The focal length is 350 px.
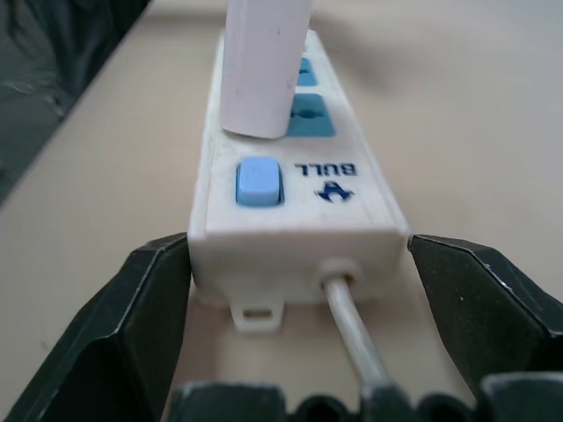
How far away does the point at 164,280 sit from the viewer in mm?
75

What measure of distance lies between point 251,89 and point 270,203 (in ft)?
0.122

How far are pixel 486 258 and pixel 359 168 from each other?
4.4 centimetres

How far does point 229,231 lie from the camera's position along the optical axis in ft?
0.279

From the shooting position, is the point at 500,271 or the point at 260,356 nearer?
the point at 500,271

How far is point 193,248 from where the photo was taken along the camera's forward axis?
0.284 ft

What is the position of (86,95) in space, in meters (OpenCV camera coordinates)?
(-0.117, -0.071, 0.212)

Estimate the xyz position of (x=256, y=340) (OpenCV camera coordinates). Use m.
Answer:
(-0.006, 0.039, 0.105)

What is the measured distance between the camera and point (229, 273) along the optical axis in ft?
0.295

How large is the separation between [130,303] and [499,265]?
0.239 ft

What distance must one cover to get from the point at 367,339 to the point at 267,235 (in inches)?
1.37

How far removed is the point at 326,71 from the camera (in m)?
0.157

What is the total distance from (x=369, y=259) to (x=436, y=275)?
17 millimetres

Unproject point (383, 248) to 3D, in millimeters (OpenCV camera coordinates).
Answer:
(28, 10, 90)

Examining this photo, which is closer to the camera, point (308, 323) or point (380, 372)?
point (380, 372)

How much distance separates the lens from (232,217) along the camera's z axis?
0.088 metres

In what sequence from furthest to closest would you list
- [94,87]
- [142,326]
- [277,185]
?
[94,87], [277,185], [142,326]

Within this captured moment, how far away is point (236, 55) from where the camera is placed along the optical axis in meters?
0.098

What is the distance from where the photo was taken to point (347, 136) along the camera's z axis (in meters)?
0.117

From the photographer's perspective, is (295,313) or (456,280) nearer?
(456,280)

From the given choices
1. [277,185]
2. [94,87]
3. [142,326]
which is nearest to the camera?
[142,326]

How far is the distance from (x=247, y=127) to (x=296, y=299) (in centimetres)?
5.4

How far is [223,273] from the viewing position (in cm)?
9.0
